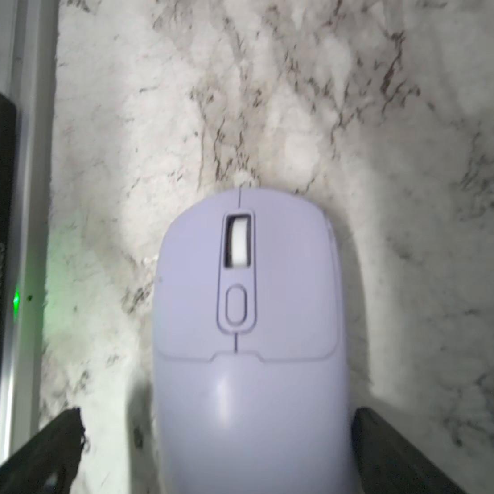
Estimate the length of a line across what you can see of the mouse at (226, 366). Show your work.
Actual size ~ 5.6 cm
Opposite edges: (153, 372), (346, 357)
Apparent size = sqrt((346 - 153)**2 + (372 - 357)**2) = 194 px
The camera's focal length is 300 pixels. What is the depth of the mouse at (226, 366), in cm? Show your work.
Distance from the camera = focal length * actual size / apparent size = 300 * 5.6 / 194 = 8.7 cm
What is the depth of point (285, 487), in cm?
7.6
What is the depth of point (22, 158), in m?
0.14
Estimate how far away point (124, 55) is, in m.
0.15
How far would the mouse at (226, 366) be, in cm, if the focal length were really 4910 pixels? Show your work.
Distance from the camera = focal length * actual size / apparent size = 4910 * 5.6 / 194 = 141.7 cm
